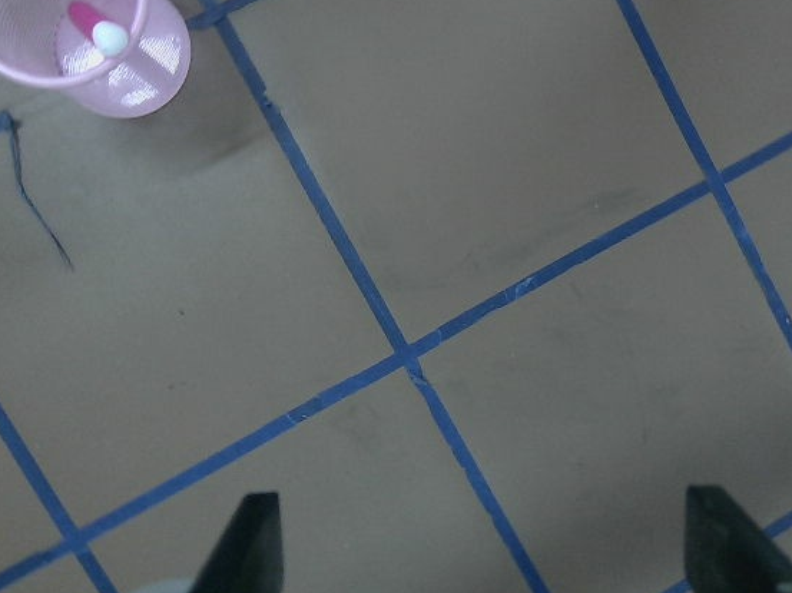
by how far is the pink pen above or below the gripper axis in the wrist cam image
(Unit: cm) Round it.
You need 14 centimetres up.
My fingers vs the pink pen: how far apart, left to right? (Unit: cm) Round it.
16 centimetres left or so.
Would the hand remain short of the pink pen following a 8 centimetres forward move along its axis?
Yes
